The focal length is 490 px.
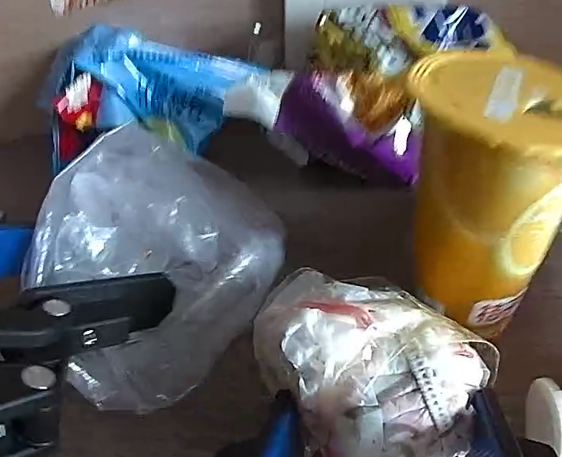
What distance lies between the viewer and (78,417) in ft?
0.468

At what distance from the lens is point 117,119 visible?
7.75 inches

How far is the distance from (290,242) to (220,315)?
0.063 meters

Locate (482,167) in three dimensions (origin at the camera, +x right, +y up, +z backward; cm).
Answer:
(4.1, 1.4, -9.5)

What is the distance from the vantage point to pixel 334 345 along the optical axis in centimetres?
10.4

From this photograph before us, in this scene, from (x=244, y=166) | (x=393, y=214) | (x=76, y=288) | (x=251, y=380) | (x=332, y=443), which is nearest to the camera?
(x=332, y=443)

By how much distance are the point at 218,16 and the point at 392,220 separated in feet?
0.488

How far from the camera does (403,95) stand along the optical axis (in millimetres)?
179

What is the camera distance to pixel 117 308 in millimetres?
126

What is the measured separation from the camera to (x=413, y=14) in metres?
0.200

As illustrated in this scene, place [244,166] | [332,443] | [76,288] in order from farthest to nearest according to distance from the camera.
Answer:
[244,166] → [76,288] → [332,443]

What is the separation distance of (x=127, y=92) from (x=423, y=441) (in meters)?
0.177

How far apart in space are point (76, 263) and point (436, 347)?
10.4cm

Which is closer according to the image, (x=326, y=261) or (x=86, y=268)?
(x=86, y=268)

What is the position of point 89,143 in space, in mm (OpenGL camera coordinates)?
(-89, 40, -209)

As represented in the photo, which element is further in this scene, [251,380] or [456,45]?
[456,45]

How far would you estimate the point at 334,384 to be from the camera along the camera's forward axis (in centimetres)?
9.9

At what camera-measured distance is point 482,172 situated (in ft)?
0.313

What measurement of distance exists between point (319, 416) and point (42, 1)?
272 mm

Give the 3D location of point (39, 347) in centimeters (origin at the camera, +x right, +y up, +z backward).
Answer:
(-5.7, -2.5, -10.0)

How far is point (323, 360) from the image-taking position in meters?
0.103

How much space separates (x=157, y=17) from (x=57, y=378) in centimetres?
21.6

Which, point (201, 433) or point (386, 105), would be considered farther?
point (386, 105)
